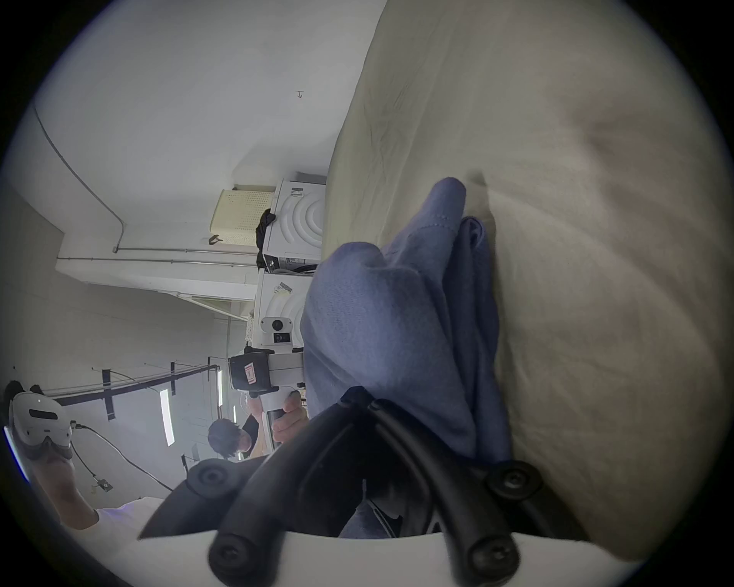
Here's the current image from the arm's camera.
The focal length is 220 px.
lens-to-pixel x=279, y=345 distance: 26.5 centimeters
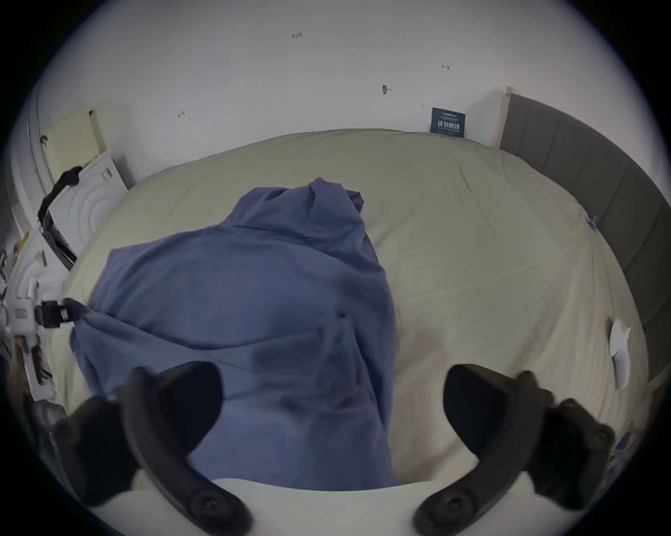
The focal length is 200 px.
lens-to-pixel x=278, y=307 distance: 19.0 centimeters
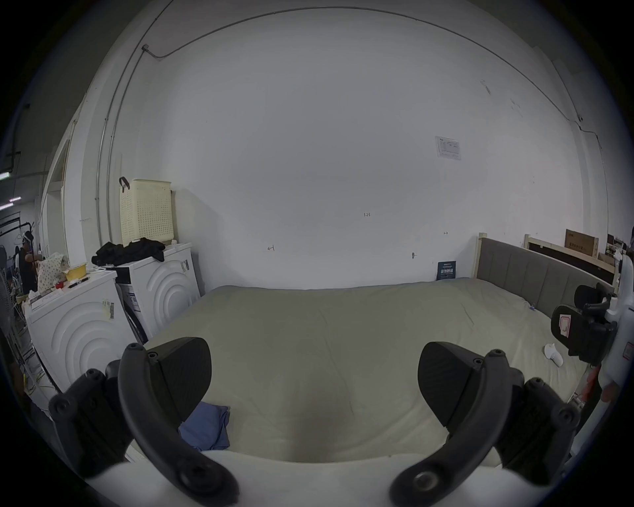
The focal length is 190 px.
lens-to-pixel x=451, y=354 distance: 6.1 centimeters
